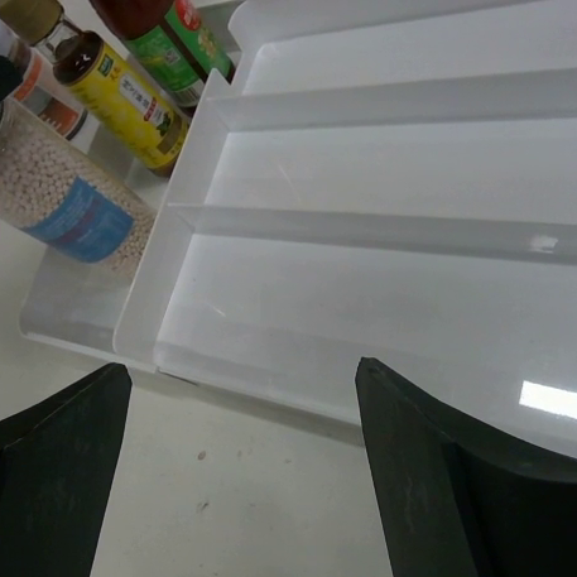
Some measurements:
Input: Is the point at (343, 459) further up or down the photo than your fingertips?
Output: down
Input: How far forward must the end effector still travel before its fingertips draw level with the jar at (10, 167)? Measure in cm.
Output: 13.2 cm
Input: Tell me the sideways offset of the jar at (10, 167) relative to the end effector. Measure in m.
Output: 0.118 m left
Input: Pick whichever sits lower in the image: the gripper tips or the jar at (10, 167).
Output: the gripper tips
